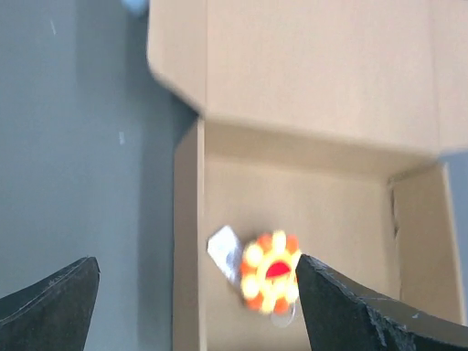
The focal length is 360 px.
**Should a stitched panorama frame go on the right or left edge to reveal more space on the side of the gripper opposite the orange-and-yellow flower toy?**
left

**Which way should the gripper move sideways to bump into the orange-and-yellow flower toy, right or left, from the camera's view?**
right

